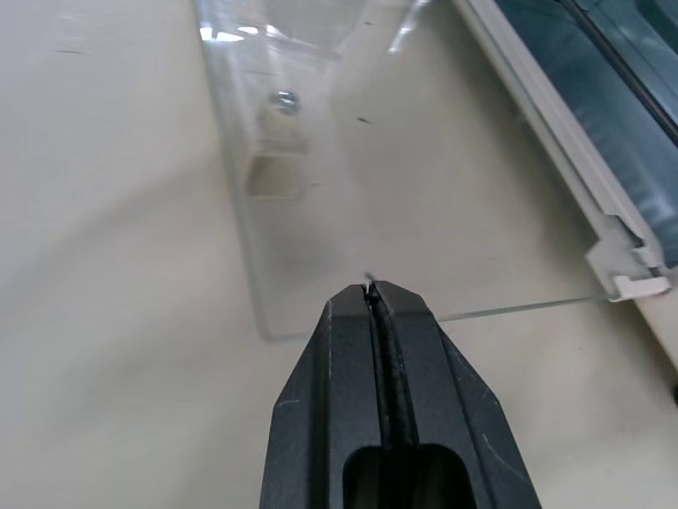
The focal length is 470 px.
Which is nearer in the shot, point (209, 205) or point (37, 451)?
point (37, 451)

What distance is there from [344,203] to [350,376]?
0.102 m

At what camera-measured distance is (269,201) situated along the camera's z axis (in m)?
0.150

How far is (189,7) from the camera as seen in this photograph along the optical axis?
7.67 inches

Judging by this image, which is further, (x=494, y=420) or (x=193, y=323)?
(x=193, y=323)

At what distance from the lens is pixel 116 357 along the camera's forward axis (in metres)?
0.110

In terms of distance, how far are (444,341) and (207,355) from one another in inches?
2.61

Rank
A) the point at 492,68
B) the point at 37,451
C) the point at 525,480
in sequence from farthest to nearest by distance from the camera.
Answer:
1. the point at 492,68
2. the point at 37,451
3. the point at 525,480

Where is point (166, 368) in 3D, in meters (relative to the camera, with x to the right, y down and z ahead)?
(-0.041, 0.027, 0.112)

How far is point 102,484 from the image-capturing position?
9.4cm

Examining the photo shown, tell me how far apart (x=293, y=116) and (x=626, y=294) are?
0.452 ft

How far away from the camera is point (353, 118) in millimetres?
194

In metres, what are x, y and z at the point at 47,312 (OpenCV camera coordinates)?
(-0.069, 0.014, 0.110)

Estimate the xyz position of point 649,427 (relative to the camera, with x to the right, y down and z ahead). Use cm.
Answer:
(10.9, 6.1, 15.9)

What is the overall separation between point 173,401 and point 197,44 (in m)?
0.139

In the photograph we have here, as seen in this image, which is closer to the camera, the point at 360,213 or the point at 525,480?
the point at 525,480

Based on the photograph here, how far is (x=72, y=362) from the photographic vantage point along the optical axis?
106 mm

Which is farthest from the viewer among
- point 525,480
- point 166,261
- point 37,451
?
point 166,261

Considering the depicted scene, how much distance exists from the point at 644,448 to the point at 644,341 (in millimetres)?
46

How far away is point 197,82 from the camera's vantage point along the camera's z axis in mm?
169

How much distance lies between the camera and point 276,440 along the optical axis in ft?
0.205

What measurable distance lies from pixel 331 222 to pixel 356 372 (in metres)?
0.092

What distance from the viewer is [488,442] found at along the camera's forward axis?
0.197 ft
